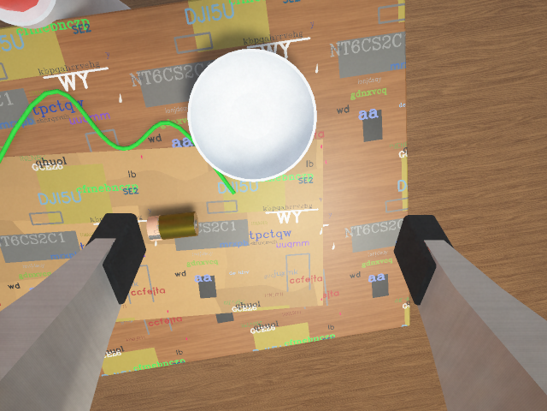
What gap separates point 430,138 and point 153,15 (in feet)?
4.256

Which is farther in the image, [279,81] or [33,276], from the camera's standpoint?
[33,276]

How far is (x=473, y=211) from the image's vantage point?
1.539 metres

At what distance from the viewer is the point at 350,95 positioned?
0.436 metres

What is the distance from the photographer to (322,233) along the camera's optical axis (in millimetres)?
493

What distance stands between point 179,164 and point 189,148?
0.085 feet

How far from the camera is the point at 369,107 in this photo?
0.442 metres

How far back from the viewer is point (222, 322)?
0.530 meters

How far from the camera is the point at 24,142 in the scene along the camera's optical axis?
427 mm

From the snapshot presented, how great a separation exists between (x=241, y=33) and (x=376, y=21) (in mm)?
163

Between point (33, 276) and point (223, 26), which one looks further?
point (33, 276)

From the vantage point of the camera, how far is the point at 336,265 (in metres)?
0.511

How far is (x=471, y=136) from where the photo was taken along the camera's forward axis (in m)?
1.429

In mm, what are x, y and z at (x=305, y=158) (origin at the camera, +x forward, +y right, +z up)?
(457, 43, 63)

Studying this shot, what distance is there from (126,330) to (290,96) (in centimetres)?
42.0

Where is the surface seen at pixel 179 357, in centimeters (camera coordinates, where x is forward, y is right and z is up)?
(54.5, -15.0, -24.3)

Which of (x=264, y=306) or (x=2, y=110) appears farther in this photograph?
(x=264, y=306)

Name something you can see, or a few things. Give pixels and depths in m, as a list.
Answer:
- bowl [252,115]: 0.431 m
- battery [173,226]: 0.441 m
